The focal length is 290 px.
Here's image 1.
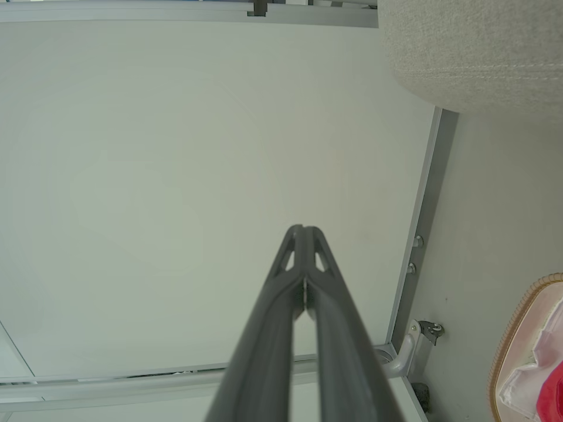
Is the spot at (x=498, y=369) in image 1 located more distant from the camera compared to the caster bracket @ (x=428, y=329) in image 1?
nope
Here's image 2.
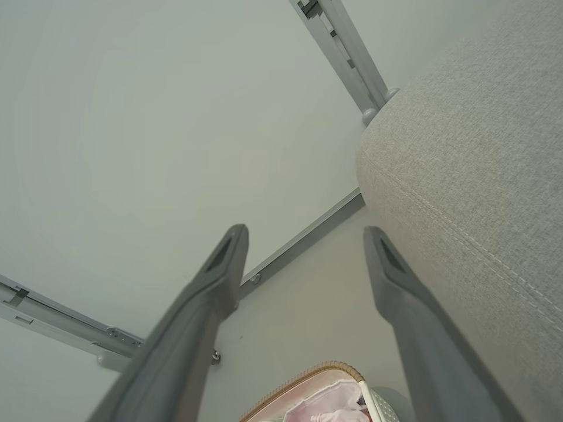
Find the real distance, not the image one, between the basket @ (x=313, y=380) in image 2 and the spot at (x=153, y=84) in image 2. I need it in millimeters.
My estimate is 668 mm.
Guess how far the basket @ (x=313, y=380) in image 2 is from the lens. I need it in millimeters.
The depth is 467 mm.
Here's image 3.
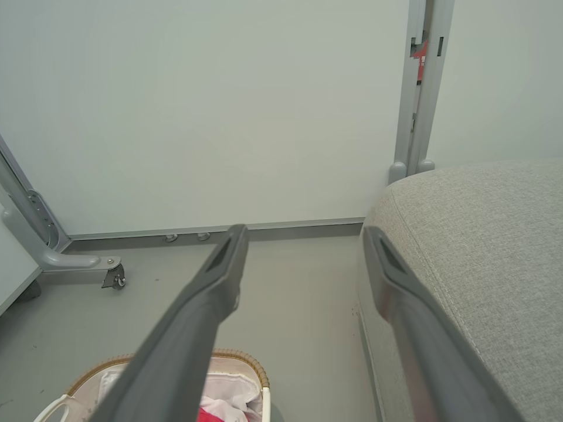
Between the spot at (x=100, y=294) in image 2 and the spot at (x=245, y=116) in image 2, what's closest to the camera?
Looks like the spot at (x=245, y=116) in image 2.
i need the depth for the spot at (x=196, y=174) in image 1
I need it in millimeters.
I'd say 720 mm.
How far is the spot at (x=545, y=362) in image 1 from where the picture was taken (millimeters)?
The spot at (x=545, y=362) in image 1 sits about 375 mm away.
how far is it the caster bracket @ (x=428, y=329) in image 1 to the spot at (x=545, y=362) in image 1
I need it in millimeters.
They're about 465 mm apart.
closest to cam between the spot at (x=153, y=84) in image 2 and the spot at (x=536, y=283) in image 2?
The closer one is the spot at (x=536, y=283) in image 2.
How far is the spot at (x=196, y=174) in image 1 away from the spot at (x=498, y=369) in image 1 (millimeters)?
~718 mm
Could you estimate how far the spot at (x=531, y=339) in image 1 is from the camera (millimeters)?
That's 378 mm.
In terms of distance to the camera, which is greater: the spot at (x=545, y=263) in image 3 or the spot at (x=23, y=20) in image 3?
It's the spot at (x=23, y=20) in image 3.
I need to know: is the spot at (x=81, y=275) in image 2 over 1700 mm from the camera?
nope
